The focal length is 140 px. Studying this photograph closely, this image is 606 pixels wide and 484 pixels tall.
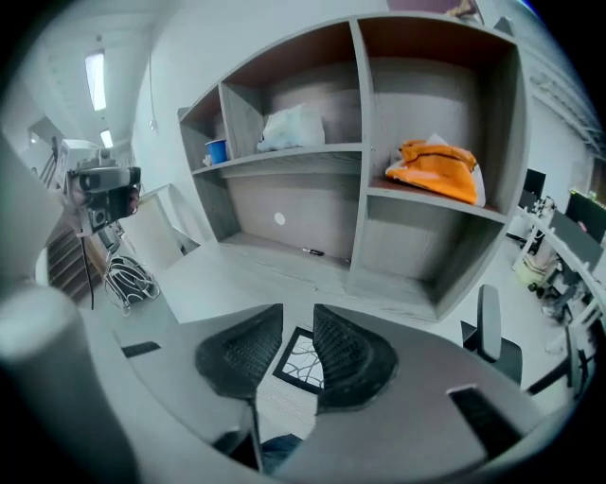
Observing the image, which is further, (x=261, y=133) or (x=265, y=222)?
(x=265, y=222)

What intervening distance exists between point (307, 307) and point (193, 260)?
53.6 centimetres

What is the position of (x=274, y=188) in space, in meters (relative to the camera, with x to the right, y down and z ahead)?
(-0.094, -0.168, 0.471)

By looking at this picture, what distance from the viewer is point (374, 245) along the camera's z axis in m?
0.390

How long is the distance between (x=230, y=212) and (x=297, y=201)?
0.400 metres

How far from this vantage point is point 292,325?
0.300 m

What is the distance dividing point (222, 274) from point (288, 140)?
463mm

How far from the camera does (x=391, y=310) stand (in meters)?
0.300

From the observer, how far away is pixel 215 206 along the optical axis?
1.950ft

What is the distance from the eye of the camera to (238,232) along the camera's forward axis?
0.722 m

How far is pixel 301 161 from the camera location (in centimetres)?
35.4

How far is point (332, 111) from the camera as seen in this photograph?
0.262m

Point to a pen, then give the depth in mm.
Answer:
(312, 250), 522 mm

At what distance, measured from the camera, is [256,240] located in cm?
63.6

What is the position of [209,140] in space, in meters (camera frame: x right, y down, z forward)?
(-0.388, -0.412, 0.474)

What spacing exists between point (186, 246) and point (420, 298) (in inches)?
86.25

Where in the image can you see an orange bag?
[436,156]

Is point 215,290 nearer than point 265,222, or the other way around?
point 215,290

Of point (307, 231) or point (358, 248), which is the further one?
point (307, 231)
